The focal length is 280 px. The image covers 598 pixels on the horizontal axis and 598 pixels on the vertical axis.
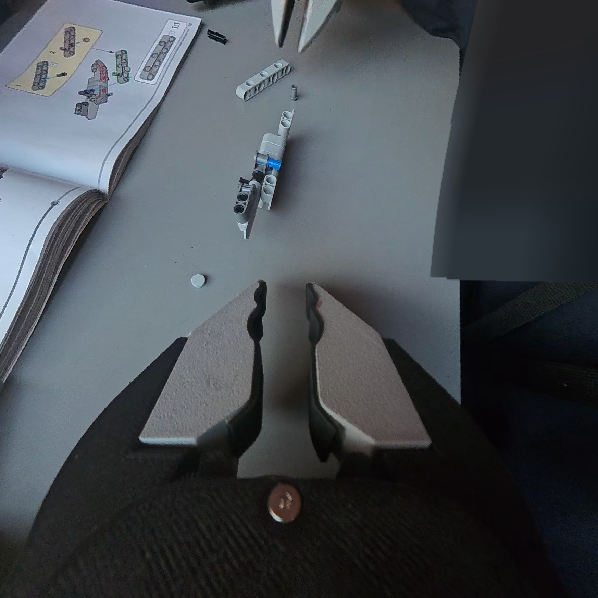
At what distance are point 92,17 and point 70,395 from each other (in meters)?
0.31

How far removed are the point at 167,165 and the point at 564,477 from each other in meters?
0.29

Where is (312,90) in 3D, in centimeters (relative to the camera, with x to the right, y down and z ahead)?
(1.0, -17.1, 23.6)

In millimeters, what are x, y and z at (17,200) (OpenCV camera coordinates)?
(-150, -52, 142)

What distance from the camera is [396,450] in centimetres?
6.2

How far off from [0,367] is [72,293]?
47 mm

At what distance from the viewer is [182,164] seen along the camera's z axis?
19.3 cm

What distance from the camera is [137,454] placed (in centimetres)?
5.8

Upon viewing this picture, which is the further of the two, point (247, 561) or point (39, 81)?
point (39, 81)

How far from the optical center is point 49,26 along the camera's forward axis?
0.22 metres

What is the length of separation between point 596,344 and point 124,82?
35.0 cm

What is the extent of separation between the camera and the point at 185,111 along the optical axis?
0.694ft

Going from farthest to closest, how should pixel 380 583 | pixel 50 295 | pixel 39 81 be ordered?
1. pixel 39 81
2. pixel 50 295
3. pixel 380 583

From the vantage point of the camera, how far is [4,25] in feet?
0.72

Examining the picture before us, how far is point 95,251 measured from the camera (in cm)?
16.2

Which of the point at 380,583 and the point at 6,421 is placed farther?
the point at 6,421

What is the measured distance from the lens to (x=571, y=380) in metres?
0.15

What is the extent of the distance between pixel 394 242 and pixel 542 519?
6.54 inches

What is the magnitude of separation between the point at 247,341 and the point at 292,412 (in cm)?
7.2

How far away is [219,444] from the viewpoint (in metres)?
0.06

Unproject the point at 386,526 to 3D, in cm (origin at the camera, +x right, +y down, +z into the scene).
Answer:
(1.5, 3.9, 4.6)

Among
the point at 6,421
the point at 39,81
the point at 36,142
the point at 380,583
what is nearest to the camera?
the point at 380,583

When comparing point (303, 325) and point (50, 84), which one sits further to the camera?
point (50, 84)
